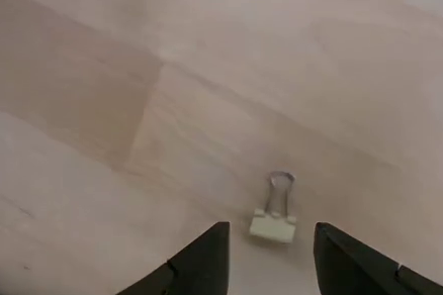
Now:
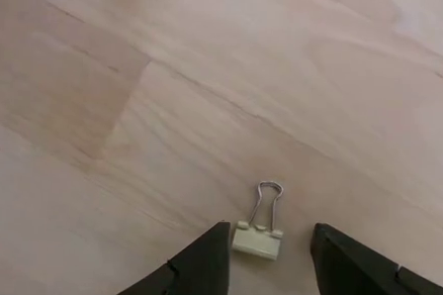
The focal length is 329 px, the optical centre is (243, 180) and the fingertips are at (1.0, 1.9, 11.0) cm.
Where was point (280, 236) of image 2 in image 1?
[295, 222]
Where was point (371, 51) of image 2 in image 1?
[378, 28]
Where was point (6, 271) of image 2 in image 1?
[64, 257]
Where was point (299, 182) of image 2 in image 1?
[313, 169]
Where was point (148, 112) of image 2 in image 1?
[166, 113]
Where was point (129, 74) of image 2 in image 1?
[146, 78]
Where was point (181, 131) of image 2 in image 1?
[197, 128]
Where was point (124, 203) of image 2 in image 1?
[154, 196]
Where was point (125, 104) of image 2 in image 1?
[146, 107]
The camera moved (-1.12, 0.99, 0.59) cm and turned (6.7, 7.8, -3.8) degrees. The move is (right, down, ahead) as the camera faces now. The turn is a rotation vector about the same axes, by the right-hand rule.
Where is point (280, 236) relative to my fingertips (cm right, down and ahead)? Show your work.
In image 1: (295, 222)
Lens distortion: small
Without the rotation = (295, 222) rotated by (-6.7, -7.8, 3.8) degrees = (246, 263)
Shift in x = 246 − 280 = -34 px
Pixels from centre = 246 − 243 = 3 px
Depth = (focal length × move right − pixels from centre × move ahead) ÷ shift = (329 × (-1.12) − 3 × 0.59) ÷ (-34) = (-368.48 − 1.77) ÷ (-34) = -370.25 ÷ (-34) = 10.9 cm
Right of the camera = (x − centre x) × depth ÷ focal length = (280 − 243) × 10.9 ÷ 329 = 1.2 cm
Down from the camera = (y − centre y) × depth ÷ focal length = (236 − 180) × 10.9 ÷ 329 = 1.9 cm
From the fingertips = (right, down, depth) − fingertips = (1.2, 1.9, 10.9) − (1.0, 1.9, 11.0) = (0.2, 0.0, -0.1) cm
Would the fingertips close on that exact spot? yes
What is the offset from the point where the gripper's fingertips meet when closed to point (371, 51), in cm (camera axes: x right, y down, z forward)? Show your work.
In image 1: (378, 28)
Lens distortion: small
Without the rotation = (378, 28) rotated by (-6.7, -7.8, 3.8) degrees = (331, 85)
Shift in x = 331 − 371 = -40 px
Pixels from centre = 331 − 243 = 88 px
Depth = (focal length × move right − pixels from centre × move ahead) ÷ shift = (329 × (-1.12) − 88 × 0.59) ÷ (-40) = (-368.48 − 51.92) ÷ (-40) = -420.4 ÷ (-40) = 10.5 cm
Right of the camera = (x − centre x) × depth ÷ focal length = (371 − 243) × 10.5 ÷ 329 = 4.1 cm
Down from the camera = (y − centre y) × depth ÷ focal length = (51 − 180) × 10.5 ÷ 329 = -4.1 cm
From the fingertips = (right, down, depth) − fingertips = (4.1, -4.1, 10.5) − (1.0, 1.9, 11.0) = (3.1, -6.0, -0.5) cm
Would the fingertips close on that exact spot? no
